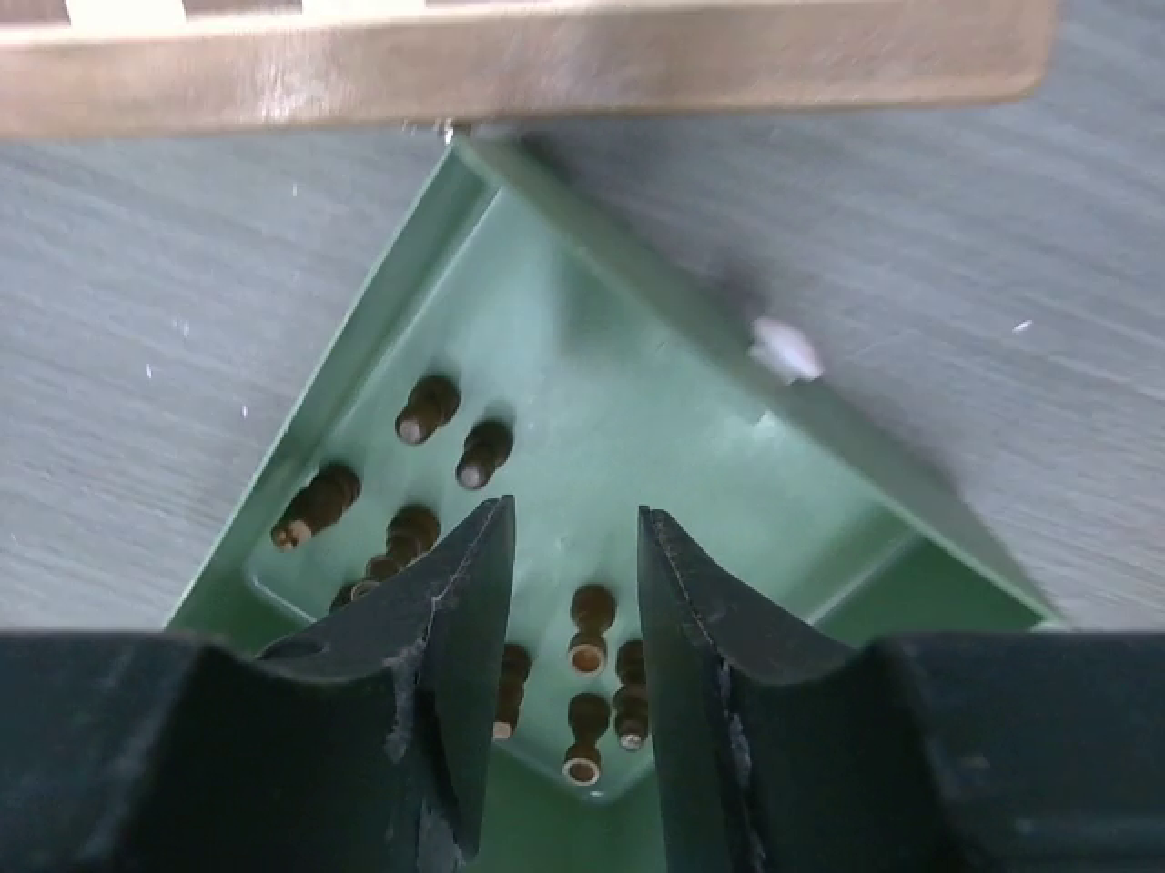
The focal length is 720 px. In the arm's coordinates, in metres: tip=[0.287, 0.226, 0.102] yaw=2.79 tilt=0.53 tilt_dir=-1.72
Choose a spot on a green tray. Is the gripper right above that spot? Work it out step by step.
Green tray: at (506, 290)
Where the gripper would land: (608, 399)
Offset right in the image: about -0.031 m
Offset up in the image: about 0.035 m
Image right, in the arm's axes = (cos(yaw), sin(yaw)) = (cos(2.79), sin(2.79)) = (-0.939, 0.344)
Image up, in the arm's axes = (-sin(yaw), cos(yaw)) = (-0.344, -0.939)
Move = offset right * image right + offset up * image up = -0.031 * (-0.939, 0.344) + 0.035 * (-0.344, -0.939) = (0.017, -0.044) m
Target = tip + move = (0.287, 0.226) + (0.017, -0.044) = (0.304, 0.182) m
Distance to move = sqrt(0.017^2 + (-0.044)^2) = 0.047 m
Lined up (within 0.02 m)? 0.047 >= 0.02, so no
